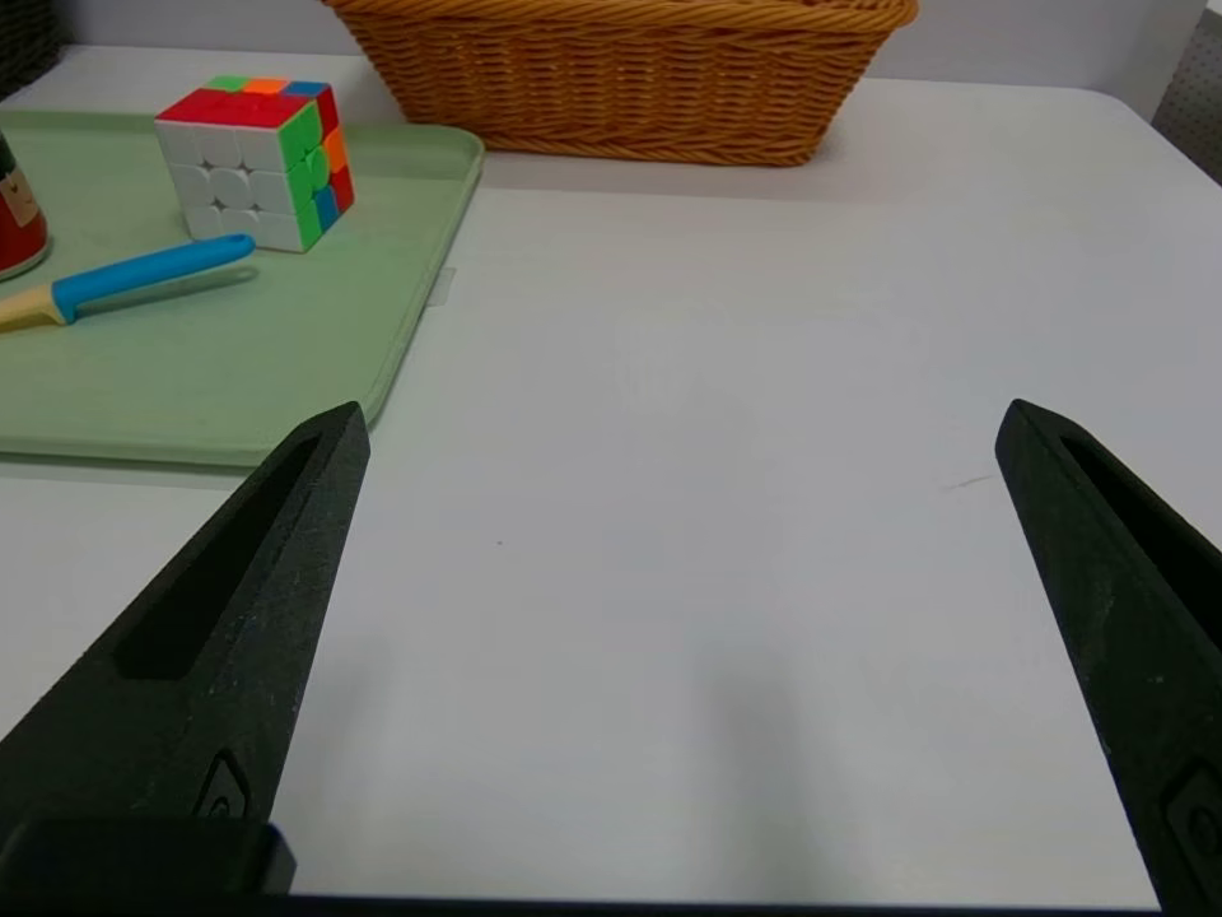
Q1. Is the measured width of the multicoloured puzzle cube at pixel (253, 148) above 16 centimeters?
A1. no

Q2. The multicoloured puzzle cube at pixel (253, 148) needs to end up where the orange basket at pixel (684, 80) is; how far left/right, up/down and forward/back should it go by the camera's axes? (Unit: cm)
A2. 18 centimeters right / 6 centimeters up / 7 centimeters forward

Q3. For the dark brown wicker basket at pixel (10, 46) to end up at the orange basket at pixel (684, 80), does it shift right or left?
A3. right

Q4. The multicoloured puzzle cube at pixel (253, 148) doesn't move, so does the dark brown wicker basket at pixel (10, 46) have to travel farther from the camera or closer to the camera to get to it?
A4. closer

